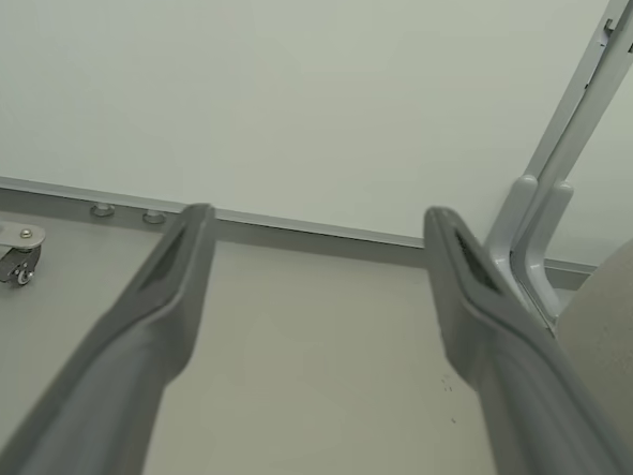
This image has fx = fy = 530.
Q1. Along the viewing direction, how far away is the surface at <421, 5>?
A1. The estimated depth of the surface at <421, 5> from the camera is 67.9cm.

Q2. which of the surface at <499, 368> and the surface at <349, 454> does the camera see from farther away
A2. Of the surface at <499, 368> and the surface at <349, 454>, the one farther from the camera is the surface at <349, 454>.

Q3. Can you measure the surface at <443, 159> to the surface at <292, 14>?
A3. The segment joining the surface at <443, 159> and the surface at <292, 14> has a length of 32.9cm.

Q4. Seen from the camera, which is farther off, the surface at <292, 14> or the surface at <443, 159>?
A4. As for the surface at <292, 14> and the surface at <443, 159>, the farther away is the surface at <443, 159>.

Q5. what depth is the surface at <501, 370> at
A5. The range from the camera to the surface at <501, 370> is 7.6cm.

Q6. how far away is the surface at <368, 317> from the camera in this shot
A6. Judging by eye, the surface at <368, 317> is 84.6cm from the camera.

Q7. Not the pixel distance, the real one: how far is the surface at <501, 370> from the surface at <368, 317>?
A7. The segment joining the surface at <501, 370> and the surface at <368, 317> has a length of 77.9cm.

